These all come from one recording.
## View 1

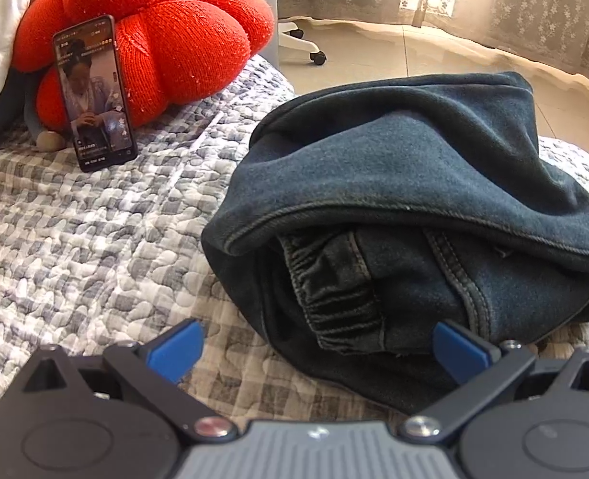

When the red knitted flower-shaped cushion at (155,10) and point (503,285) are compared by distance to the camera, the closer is point (503,285).
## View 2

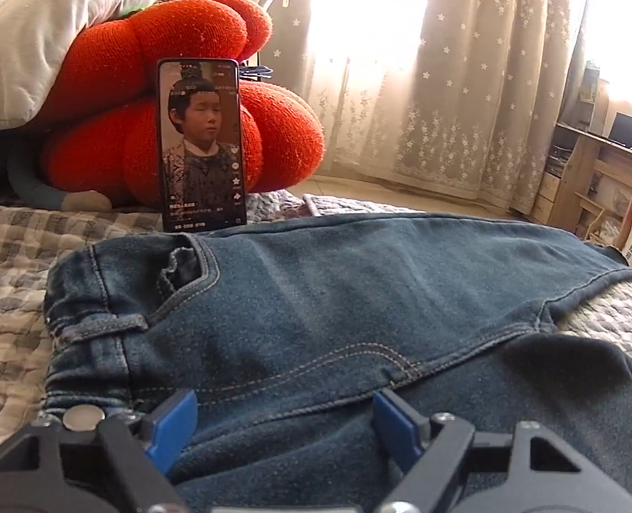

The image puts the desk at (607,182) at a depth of 197.8 centimeters.
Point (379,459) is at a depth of 12.1 centimeters.
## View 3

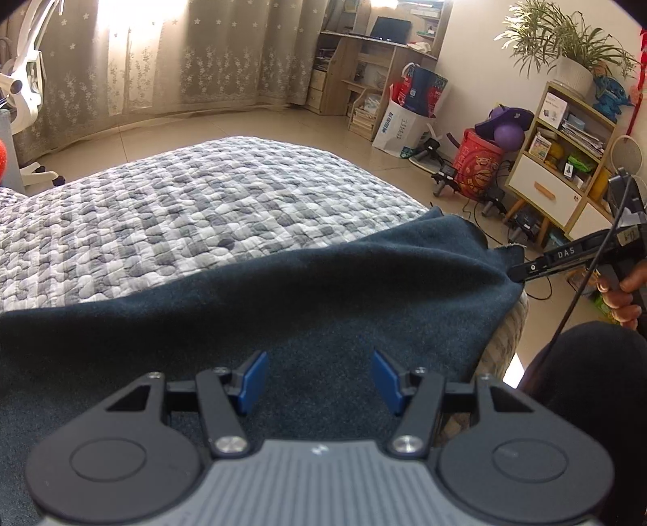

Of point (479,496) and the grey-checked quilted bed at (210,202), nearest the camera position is point (479,496).
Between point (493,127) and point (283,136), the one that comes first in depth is point (493,127).
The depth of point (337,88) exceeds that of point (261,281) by 177.0 centimeters.
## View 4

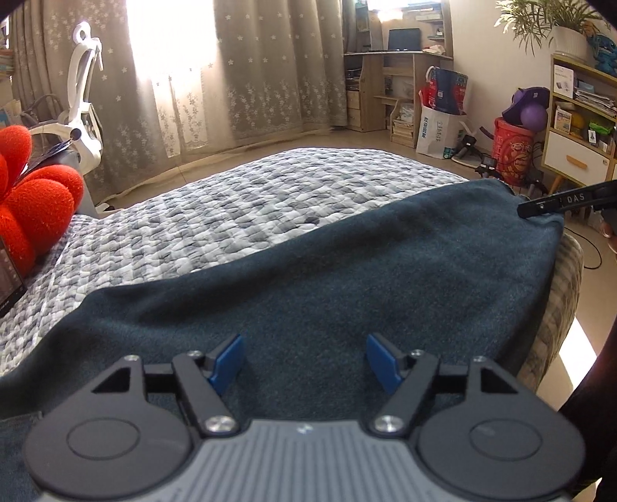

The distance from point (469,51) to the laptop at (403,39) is 68.8 centimeters.
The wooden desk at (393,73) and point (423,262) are 239.7 centimeters apart.
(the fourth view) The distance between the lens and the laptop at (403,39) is 162.8 centimeters.
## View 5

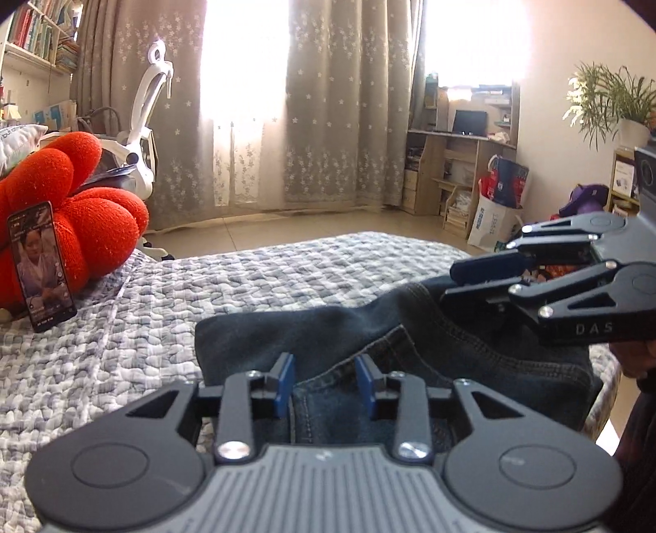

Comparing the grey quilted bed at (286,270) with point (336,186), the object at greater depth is point (336,186).
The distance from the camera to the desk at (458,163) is 212.0 centimeters.
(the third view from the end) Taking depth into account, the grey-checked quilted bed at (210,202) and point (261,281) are 15.0 centimeters apart.
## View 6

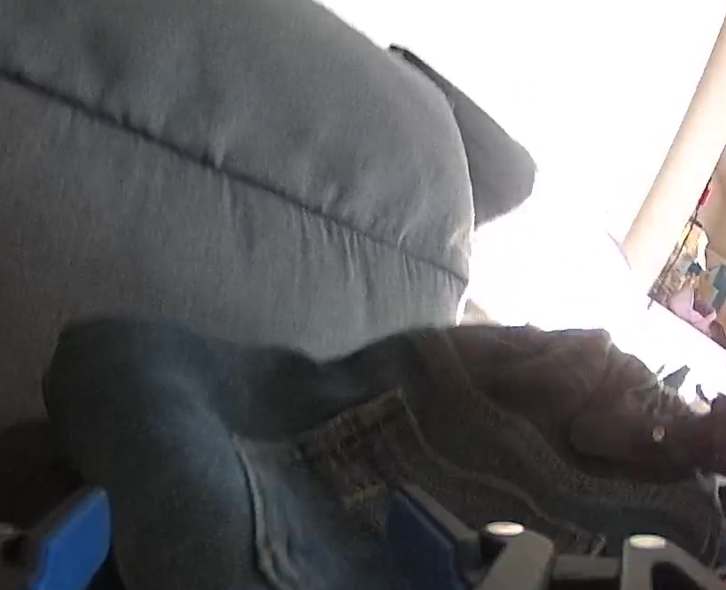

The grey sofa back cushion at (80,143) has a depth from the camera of 33.1 centimeters.
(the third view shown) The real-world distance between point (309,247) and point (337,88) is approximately 225.9 centimeters.
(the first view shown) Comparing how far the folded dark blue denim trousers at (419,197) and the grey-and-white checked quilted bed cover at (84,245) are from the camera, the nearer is the folded dark blue denim trousers.
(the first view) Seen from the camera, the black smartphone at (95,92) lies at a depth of 30.8 centimeters.
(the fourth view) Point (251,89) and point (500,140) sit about 164.5 centimeters from each other.
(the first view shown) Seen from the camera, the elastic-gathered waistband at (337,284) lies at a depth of 16.4 centimeters.
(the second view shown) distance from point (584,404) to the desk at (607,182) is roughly 256.9 centimeters
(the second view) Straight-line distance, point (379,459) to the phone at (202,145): 28.5 centimeters.
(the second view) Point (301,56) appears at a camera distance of 181.1 centimeters.
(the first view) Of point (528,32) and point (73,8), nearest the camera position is point (73,8).
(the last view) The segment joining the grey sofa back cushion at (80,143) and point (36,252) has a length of 6.8 centimeters.
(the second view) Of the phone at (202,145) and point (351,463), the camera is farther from the phone at (202,145).
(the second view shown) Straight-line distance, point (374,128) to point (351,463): 209.2 centimeters.
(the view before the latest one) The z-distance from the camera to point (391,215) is 229.3 centimeters.
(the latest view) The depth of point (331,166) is 46.1 centimeters.
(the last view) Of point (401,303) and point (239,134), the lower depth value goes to point (239,134).
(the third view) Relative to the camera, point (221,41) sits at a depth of 139.1 centimeters.
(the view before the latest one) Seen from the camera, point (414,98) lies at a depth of 216.9 centimeters.
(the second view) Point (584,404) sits 15.8 centimeters from the camera.
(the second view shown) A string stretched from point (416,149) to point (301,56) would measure 79.2 centimeters.
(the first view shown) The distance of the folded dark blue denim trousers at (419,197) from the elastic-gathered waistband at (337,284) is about 5.5 centimeters.
